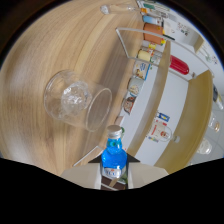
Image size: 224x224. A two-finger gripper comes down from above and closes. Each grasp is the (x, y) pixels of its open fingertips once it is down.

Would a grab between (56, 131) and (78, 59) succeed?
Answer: No

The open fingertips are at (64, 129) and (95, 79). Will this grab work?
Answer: Yes

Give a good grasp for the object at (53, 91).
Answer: [[70, 129], [93, 73]]

